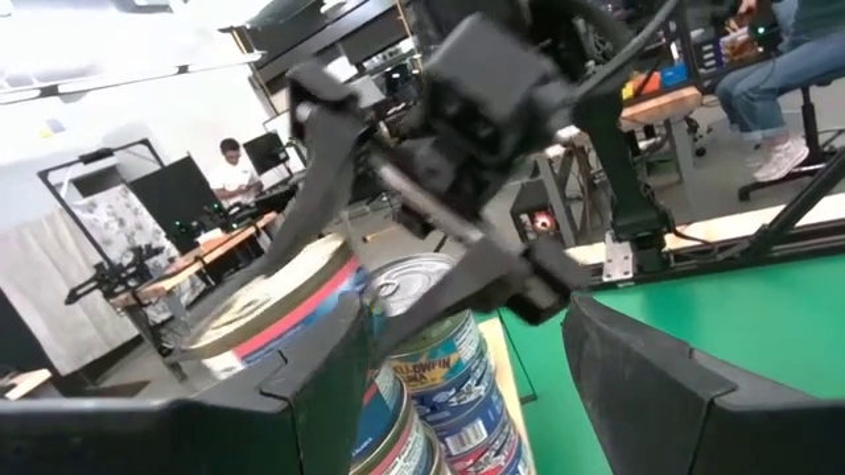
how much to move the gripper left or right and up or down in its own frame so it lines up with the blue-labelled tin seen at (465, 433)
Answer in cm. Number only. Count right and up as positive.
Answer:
(1.7, -17.5)
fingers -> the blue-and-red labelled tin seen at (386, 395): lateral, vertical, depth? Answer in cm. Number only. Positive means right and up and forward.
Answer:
(-3.0, -8.6, 7.4)
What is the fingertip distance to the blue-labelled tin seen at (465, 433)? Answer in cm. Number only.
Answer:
22.5
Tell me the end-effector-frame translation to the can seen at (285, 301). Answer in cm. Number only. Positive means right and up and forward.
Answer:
(-6.9, -2.9, 6.3)
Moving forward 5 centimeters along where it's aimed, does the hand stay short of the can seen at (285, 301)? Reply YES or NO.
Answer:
YES
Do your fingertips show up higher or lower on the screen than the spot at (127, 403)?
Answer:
higher
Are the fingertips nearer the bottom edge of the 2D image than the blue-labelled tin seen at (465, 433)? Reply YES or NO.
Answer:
NO
